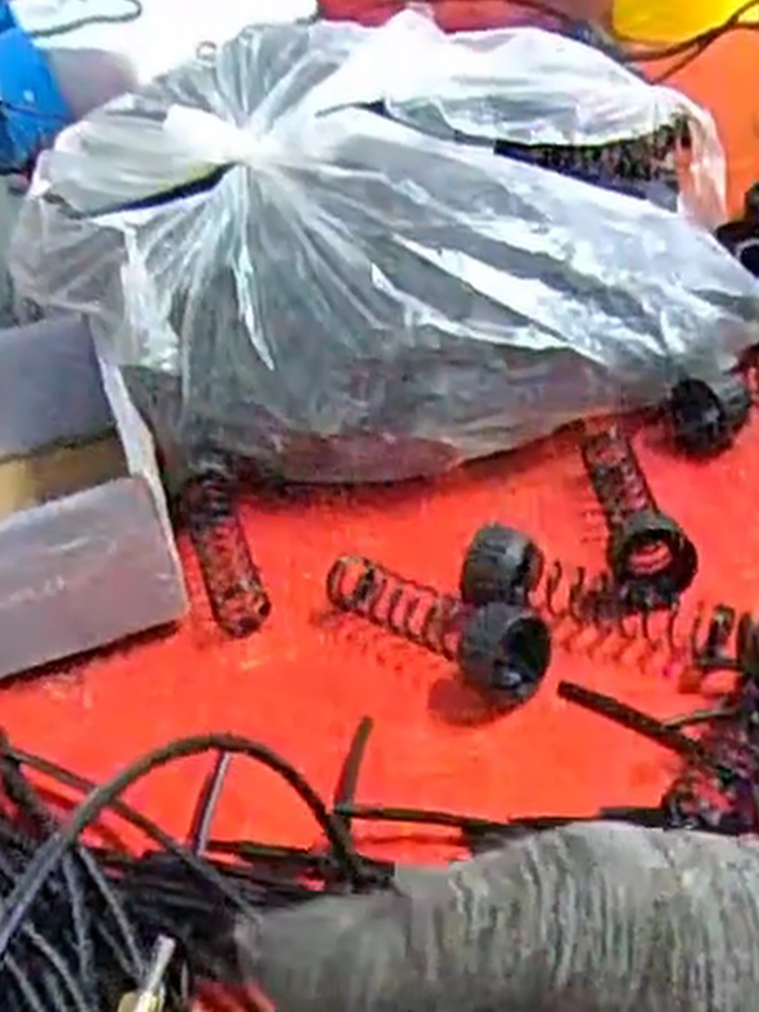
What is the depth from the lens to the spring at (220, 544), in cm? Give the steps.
Edges: (201, 473), (249, 635)
Physical size across the view ≈ 6.8 cm
Size in the image = √((249 - 201)² + (635 - 473)²) = 169 px
Focal length ≈ 1340 px
Depth = focal length · physical size / size in the image = 1340 · 6.8 / 169 = 53.9 cm
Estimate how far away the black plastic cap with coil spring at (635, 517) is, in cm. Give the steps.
Edges: (617, 421), (661, 606)
Physical size across the view ≈ 7.6 cm
Size in the image = √((661 - 617)² + (606 - 421)²) = 190 px
Depth = focal length · physical size / size in the image = 1340 · 7.6 / 190 = 53.6 cm
